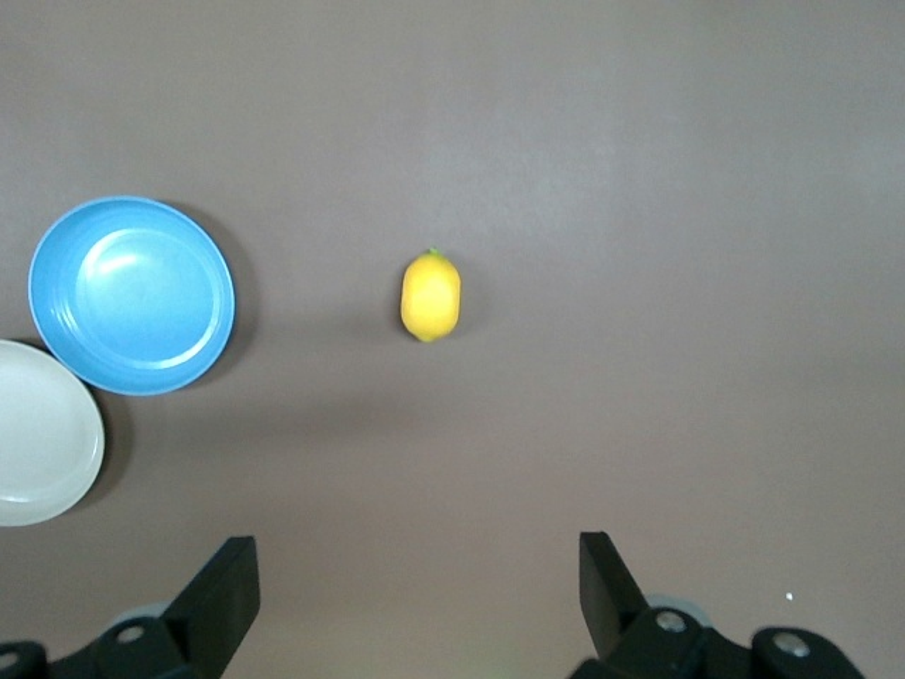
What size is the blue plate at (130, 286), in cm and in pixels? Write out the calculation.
Physical size: about 19.7 cm
Edges: (30, 295), (234, 295)
Apparent size = 234 - 30 = 204 px
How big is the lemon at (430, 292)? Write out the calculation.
Physical size: about 9.2 cm
Edges: (427, 341), (433, 248)
Apparent size = sqrt((433 - 427)^2 + (341 - 248)^2) = 93 px
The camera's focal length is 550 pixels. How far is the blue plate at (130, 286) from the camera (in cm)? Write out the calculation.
Distance from the camera = focal length * physical size / apparent size = 550 * 19.7 / 204 = 53.1 cm
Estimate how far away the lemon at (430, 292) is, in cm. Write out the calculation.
Distance from the camera = focal length * physical size / apparent size = 550 * 9.2 / 93 = 54.4 cm
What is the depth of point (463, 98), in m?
0.550
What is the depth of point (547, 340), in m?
0.597
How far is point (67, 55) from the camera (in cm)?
52.2
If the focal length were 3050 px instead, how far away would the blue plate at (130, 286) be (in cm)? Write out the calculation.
Distance from the camera = focal length * physical size / apparent size = 3050 * 19.7 / 204 = 294.5 cm
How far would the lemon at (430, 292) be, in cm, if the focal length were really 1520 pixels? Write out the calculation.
Distance from the camera = focal length * physical size / apparent size = 1520 * 9.2 / 93 = 150.4 cm
